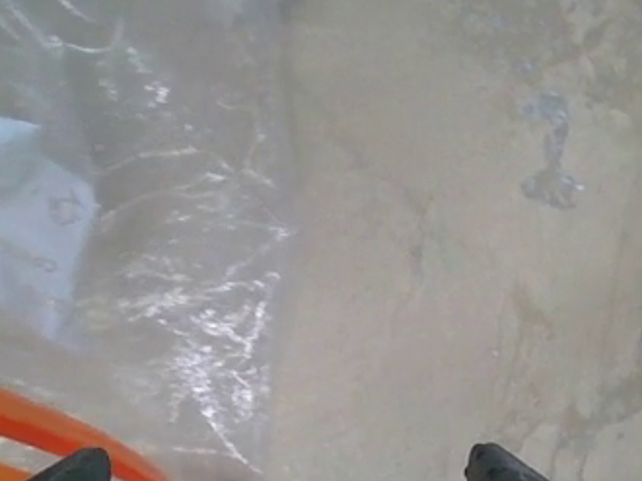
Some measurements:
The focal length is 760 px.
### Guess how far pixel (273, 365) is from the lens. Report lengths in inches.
12.7 inches.

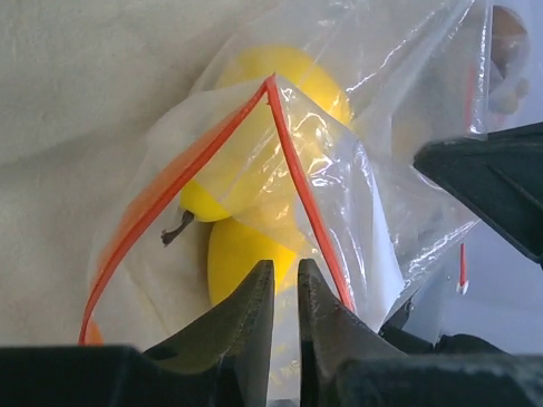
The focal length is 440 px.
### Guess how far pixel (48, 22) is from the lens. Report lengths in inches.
6.2 inches.

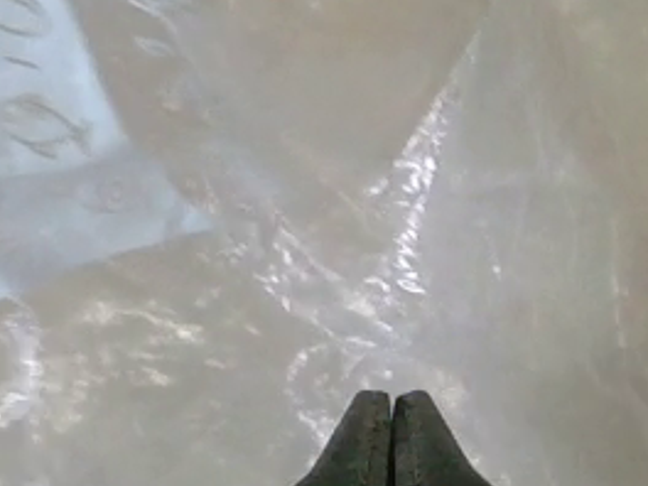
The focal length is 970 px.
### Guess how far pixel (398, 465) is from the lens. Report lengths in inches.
4.4 inches.

